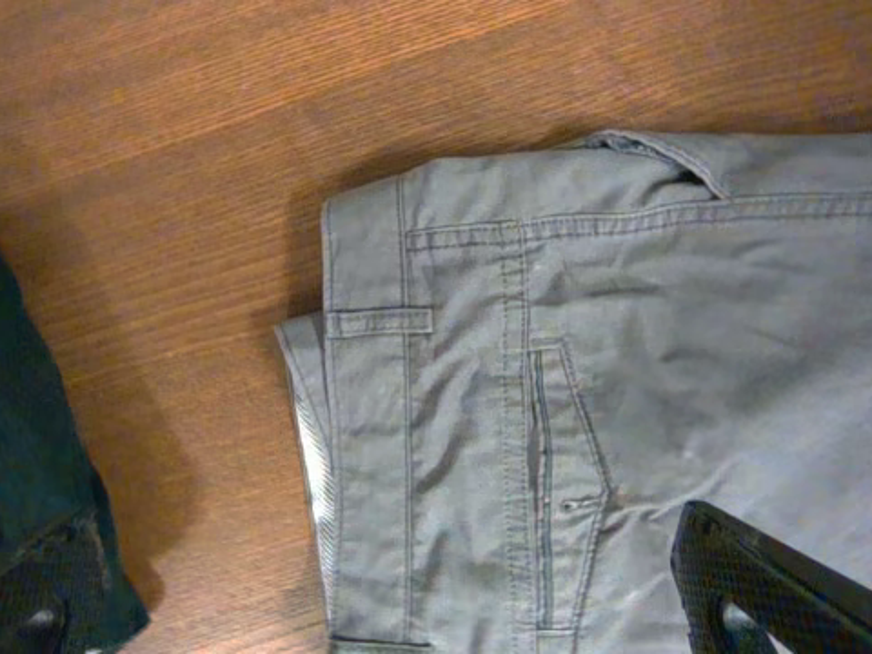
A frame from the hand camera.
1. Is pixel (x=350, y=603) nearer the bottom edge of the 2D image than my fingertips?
yep
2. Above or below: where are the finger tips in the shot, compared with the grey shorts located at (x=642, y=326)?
below
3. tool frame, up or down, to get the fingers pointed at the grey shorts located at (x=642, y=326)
down
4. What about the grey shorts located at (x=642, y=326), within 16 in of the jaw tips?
yep
